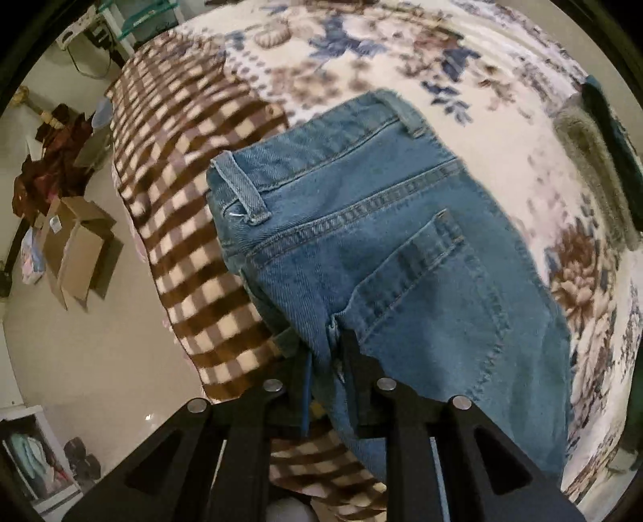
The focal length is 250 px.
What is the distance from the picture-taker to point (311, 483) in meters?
0.172

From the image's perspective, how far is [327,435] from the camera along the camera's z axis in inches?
6.69

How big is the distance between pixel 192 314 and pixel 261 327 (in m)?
0.063

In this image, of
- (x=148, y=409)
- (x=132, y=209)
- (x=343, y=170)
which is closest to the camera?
(x=343, y=170)

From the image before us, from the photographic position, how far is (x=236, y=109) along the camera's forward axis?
0.200m

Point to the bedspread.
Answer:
(361, 52)

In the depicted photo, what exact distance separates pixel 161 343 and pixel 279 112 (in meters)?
0.851

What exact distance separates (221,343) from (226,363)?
0.017 meters

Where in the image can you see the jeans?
(402, 249)

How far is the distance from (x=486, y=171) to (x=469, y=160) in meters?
0.025

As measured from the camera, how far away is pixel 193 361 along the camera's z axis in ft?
0.603

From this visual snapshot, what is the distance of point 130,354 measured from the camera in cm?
71.3

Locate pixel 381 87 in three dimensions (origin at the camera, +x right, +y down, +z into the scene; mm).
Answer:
(63, -200, 206)

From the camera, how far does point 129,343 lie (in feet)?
2.348

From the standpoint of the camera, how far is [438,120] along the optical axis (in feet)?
0.678

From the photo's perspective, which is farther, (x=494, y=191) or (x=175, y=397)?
(x=175, y=397)

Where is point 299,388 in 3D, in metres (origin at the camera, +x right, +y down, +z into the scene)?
(-0.009, 0.041, 0.080)

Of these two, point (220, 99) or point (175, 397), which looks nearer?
point (220, 99)

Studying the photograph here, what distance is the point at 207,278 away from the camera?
177mm
